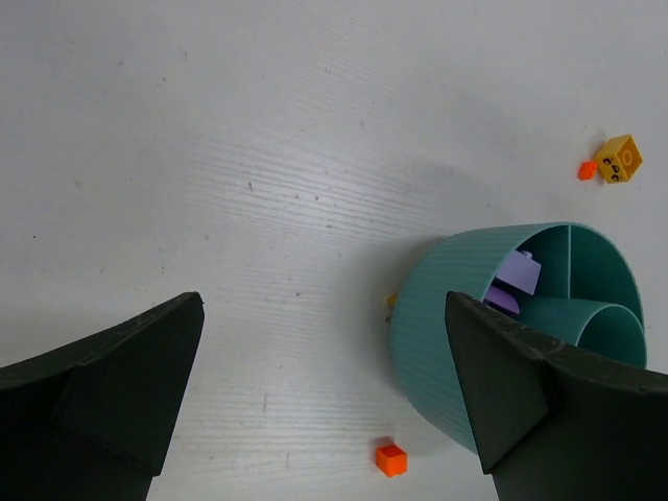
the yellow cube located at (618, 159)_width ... 41 millimeters
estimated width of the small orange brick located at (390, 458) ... 21 millimeters
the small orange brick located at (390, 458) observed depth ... 274 millimeters
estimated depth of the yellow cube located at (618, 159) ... 364 millimeters
